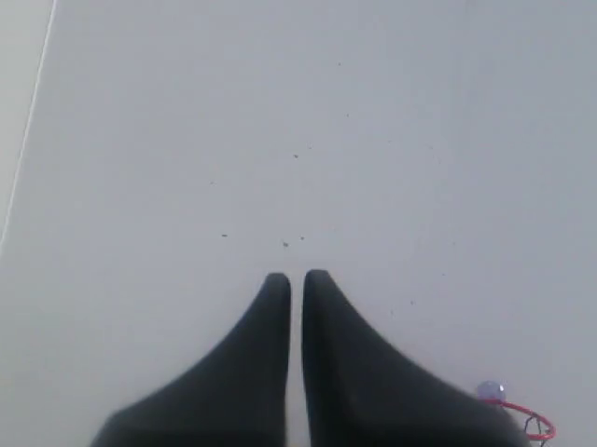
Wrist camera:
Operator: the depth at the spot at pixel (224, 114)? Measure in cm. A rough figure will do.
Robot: 70
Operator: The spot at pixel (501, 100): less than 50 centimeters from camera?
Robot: no
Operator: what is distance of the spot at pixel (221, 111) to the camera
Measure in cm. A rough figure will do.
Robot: 70
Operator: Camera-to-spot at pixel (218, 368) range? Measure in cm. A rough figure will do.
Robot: 7
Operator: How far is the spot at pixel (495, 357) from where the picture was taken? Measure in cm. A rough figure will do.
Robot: 67
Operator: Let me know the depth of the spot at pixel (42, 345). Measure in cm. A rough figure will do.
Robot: 65
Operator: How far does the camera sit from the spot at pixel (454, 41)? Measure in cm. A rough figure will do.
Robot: 72
